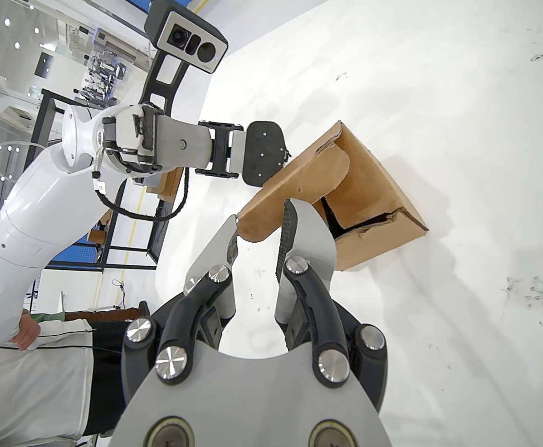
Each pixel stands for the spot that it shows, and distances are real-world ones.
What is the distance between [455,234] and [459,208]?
2.0cm

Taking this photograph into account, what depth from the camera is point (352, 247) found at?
17.0cm

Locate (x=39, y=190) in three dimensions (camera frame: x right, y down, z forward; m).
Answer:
(-0.279, -0.039, 0.234)

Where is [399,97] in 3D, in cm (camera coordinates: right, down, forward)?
(12.3, -12.3, 20.8)

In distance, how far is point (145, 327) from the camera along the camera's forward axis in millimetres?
71

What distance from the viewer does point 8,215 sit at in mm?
238

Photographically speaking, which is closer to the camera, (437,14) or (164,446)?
(164,446)

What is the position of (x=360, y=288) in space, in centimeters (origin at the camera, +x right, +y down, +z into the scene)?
(8.0, 6.2, 20.9)

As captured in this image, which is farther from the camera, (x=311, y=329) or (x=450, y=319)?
(x=450, y=319)

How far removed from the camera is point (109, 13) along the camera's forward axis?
248.9 centimetres

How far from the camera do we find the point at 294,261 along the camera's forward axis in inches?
3.42

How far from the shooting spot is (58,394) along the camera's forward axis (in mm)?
520

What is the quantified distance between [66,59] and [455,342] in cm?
566.0

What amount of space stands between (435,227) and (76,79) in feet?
17.853

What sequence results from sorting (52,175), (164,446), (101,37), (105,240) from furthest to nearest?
(101,37) > (105,240) > (52,175) > (164,446)

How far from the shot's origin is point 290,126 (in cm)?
30.5

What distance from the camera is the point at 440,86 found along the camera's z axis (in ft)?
0.604

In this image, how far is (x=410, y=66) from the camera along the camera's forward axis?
0.666 feet

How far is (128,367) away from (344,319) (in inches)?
2.76

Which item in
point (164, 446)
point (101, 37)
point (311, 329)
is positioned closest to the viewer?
point (164, 446)

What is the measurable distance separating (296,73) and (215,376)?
36.8 centimetres

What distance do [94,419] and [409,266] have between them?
2.958 feet

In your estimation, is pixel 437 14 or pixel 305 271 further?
pixel 437 14
